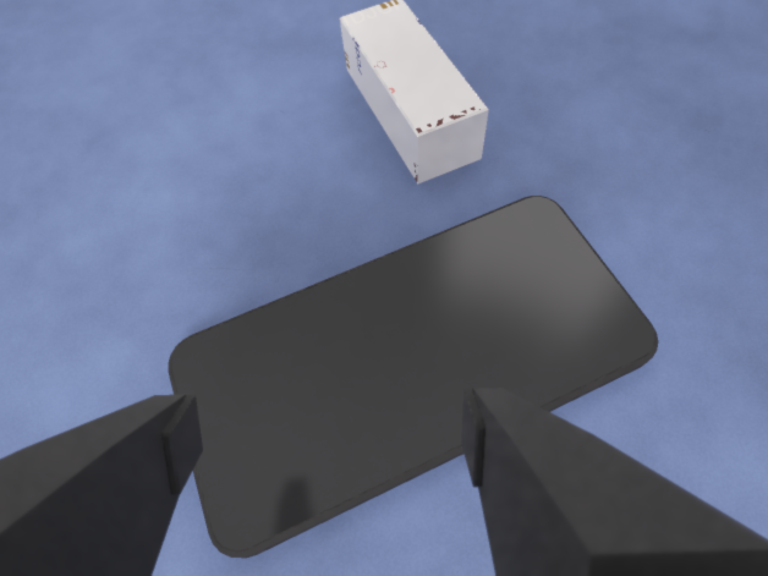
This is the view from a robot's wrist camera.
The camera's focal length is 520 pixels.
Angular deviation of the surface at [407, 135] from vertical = 1 degree
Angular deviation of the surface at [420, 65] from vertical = 90 degrees
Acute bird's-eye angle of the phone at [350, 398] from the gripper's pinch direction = 23 degrees
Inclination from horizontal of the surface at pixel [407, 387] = 0 degrees
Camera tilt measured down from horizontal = 62 degrees
